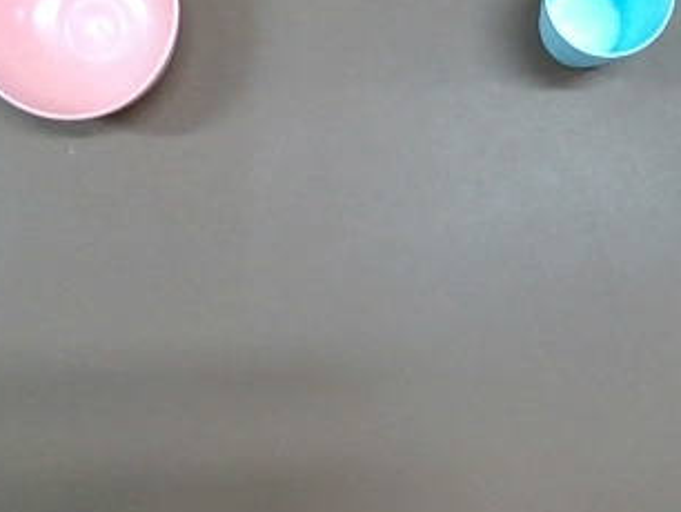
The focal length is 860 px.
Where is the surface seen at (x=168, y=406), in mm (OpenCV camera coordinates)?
(-117, 104, 596)

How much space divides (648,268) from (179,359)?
325mm

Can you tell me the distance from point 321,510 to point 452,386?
0.413ft

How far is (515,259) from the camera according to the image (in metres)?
0.576

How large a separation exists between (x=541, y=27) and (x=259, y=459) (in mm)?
341

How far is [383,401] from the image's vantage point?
0.583 metres

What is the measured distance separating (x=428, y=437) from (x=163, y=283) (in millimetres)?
208

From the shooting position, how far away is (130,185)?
0.598 metres

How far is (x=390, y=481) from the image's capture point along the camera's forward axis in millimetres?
583

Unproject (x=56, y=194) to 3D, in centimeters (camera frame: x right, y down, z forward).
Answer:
(-18.8, -3.9, 60.2)

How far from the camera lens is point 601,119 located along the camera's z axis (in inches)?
22.49

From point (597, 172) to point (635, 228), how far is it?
0.045 m

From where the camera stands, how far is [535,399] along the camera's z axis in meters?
0.575

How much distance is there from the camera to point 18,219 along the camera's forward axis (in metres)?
0.604

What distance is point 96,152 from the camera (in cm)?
59.9

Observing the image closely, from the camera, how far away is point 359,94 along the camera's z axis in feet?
1.917

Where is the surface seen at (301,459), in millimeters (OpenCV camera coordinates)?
(-26, 141, 588)

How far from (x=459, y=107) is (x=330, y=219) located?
113 mm
